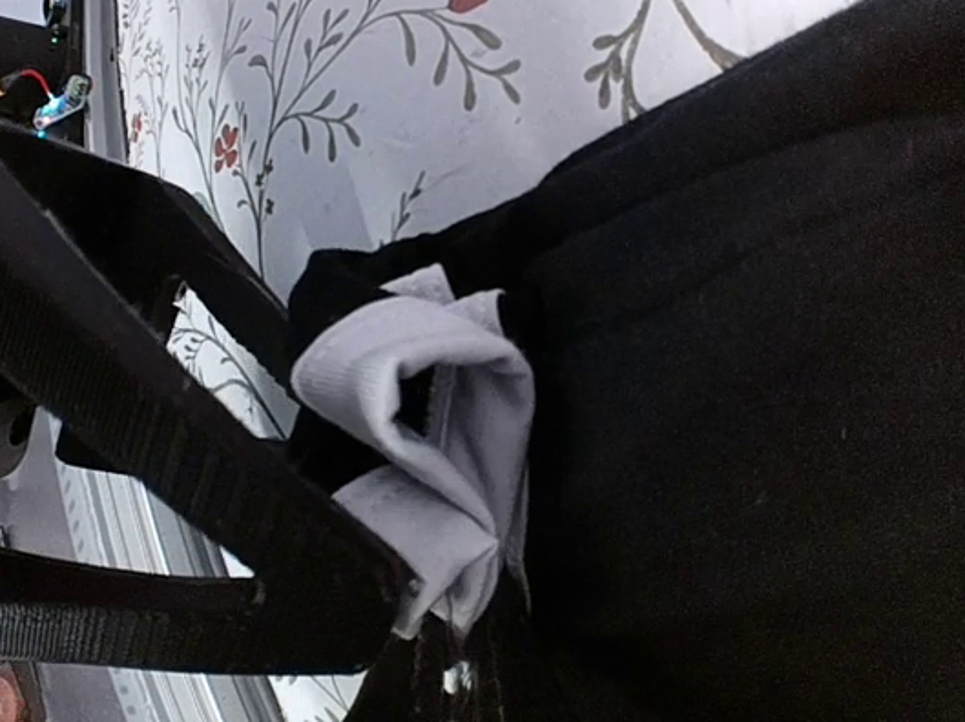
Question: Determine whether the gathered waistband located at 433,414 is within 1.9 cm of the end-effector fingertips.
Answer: No

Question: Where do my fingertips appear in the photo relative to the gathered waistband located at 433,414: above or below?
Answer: Below

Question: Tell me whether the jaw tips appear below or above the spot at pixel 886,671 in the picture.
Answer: Above

